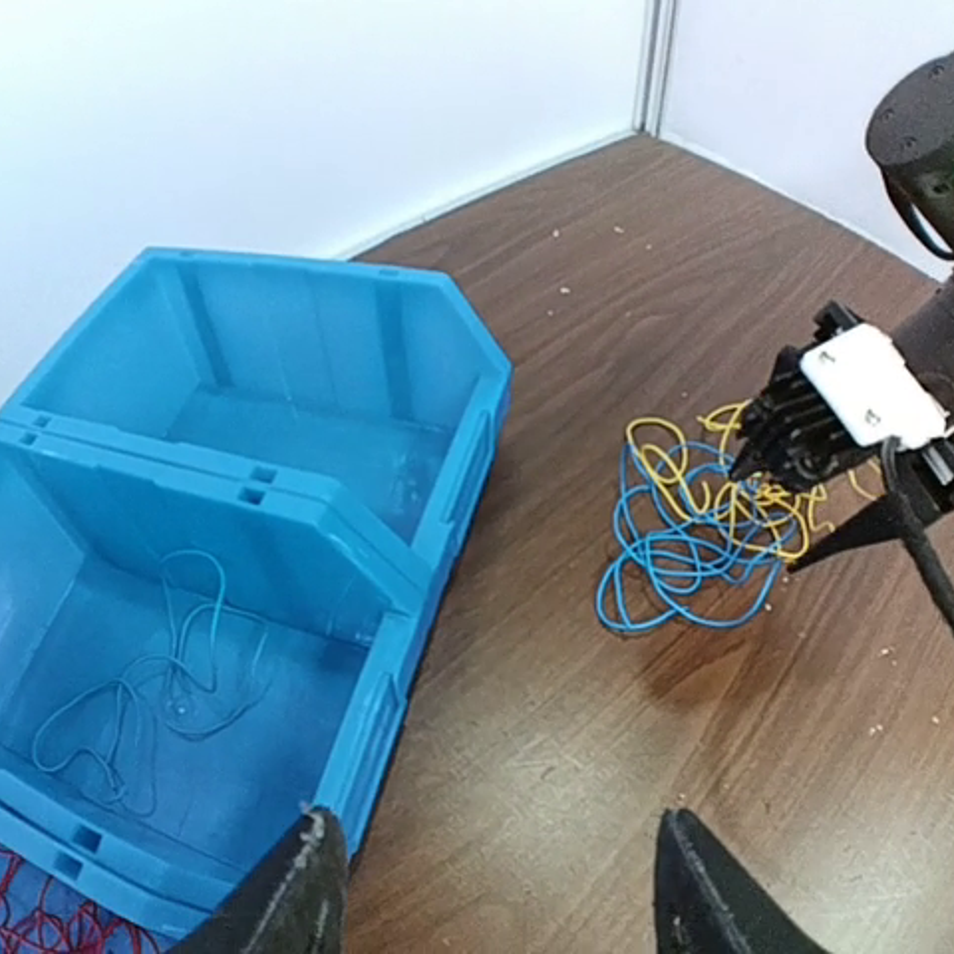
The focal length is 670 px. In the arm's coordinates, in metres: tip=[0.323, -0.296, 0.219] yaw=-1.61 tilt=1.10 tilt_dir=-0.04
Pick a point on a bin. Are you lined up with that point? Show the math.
Bin: at (297, 279)
Where the gripper would land if it went straight down: (496, 913)
Error right in the picture ≈ -0.113 m
Error up in the picture ≈ 0.296 m
Picture right, in the arm's axes = (cos(yaw), sin(yaw)) = (cos(-1.61), sin(-1.61)) = (-0.039, -0.999)
Picture up, in the arm's axes = (-sin(yaw), cos(yaw)) = (0.999, -0.039)
Move = error right × picture right + error up × picture up = -0.113 × (-0.039, -0.999) + 0.296 × (0.999, -0.039) = (0.300, 0.101) m
Target = tip + move = (0.323, -0.296) + (0.300, 0.101) = (0.623, -0.195) m
Length of the move = √(0.300² + 0.101²) = 0.317 m
Lined up (within 0.02 m)? 0.317 ≥ 0.02, so no
